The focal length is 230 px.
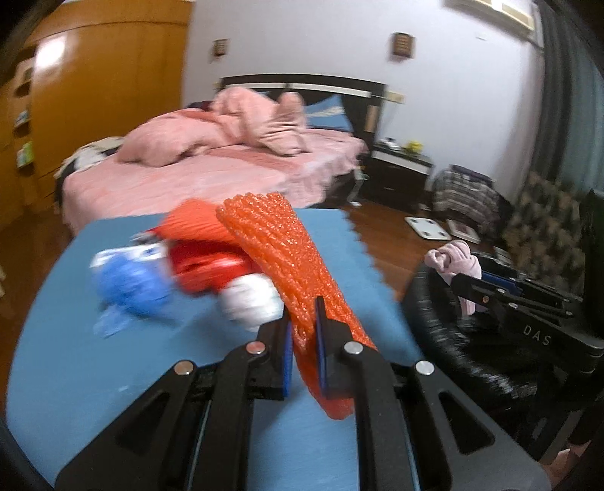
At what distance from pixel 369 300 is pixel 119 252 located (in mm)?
325

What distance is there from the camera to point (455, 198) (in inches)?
62.86

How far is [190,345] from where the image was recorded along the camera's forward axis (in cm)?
20.3

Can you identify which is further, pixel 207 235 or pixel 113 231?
pixel 113 231

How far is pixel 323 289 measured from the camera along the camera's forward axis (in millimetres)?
124

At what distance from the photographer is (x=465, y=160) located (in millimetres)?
1606

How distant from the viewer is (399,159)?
1.590m

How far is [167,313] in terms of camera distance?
8.97 inches

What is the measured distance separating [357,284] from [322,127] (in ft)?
5.783

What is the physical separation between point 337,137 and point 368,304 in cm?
166.3

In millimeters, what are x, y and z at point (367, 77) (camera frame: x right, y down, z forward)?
(585, -1559, 1642)

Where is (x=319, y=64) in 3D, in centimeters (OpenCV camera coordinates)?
(14.9, -179.8, 173.8)

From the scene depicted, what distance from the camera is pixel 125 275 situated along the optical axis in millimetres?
184

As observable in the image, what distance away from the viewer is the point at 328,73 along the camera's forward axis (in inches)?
69.35

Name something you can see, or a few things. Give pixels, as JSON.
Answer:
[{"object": "orange foam-mesh sleeve", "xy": [286, 261]}]

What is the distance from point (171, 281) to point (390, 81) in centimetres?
222.9

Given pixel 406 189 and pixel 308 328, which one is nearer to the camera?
pixel 308 328

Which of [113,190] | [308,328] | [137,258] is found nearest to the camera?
[308,328]
